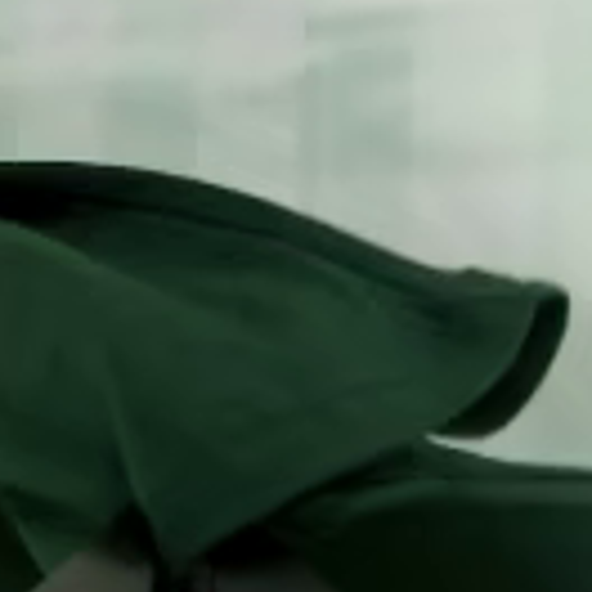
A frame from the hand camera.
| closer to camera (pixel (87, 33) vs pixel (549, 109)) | pixel (549, 109) |
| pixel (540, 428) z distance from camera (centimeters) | 32.5 |
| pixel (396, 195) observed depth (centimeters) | 35.0 |
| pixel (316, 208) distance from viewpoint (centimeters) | 36.0 |
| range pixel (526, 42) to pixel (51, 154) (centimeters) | 18.4 |
